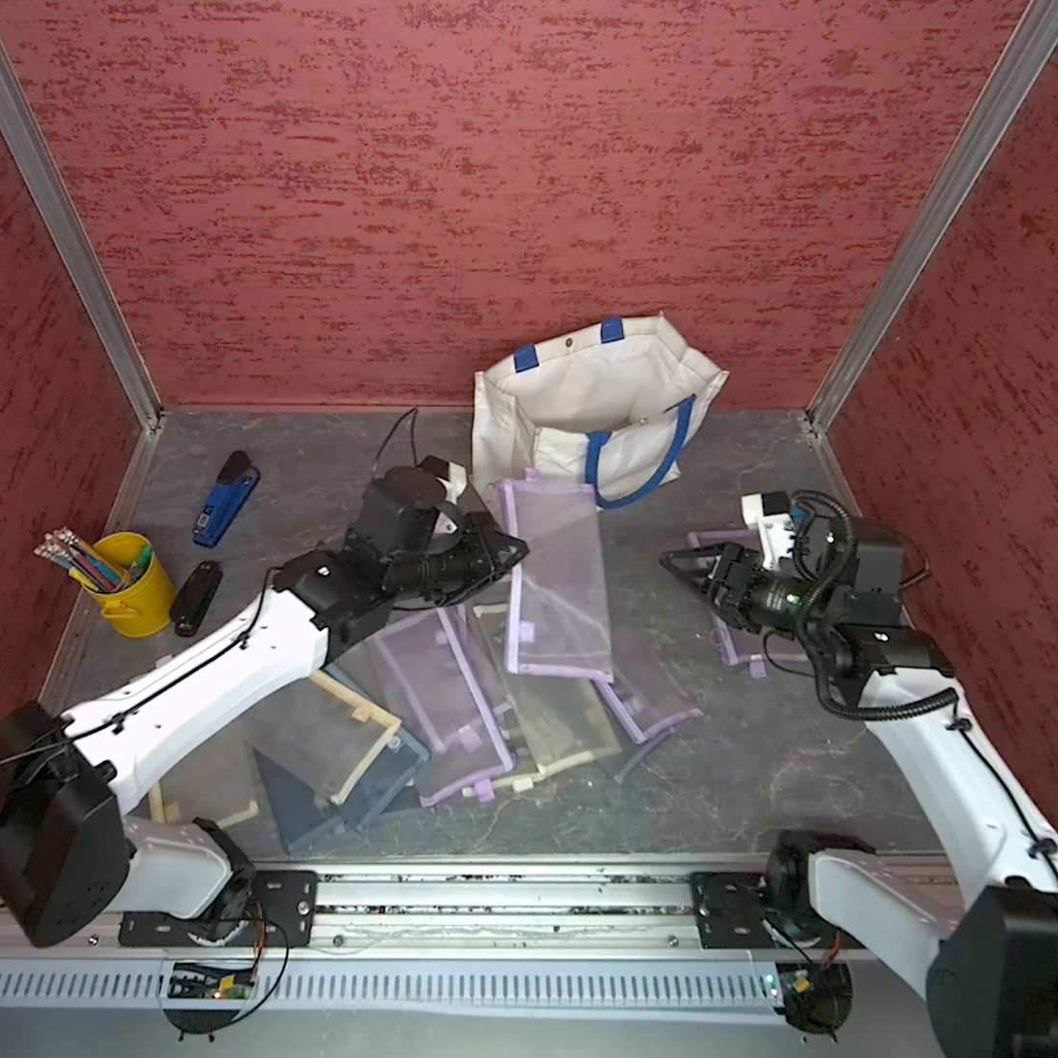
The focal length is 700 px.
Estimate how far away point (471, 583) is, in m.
0.683
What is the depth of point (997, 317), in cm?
87.7
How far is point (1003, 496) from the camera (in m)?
0.864
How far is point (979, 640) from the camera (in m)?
0.907
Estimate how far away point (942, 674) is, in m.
0.559
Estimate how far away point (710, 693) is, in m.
0.916
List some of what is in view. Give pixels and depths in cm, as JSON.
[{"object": "dark blue mesh pouch", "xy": [305, 818], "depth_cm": 81.0}, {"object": "beige trim mesh pouch", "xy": [344, 735], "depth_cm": 84.8}]
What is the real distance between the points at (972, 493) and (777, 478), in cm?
27.7
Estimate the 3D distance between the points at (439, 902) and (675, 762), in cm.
32.2
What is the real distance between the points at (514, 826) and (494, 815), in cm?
2.6
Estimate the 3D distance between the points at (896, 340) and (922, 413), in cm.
13.2
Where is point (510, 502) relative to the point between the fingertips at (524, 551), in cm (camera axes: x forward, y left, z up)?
2.2, 1.4, 5.3
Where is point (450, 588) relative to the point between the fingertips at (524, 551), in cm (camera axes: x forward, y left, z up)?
-8.6, 7.9, -2.6
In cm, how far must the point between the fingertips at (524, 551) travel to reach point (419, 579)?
16.3
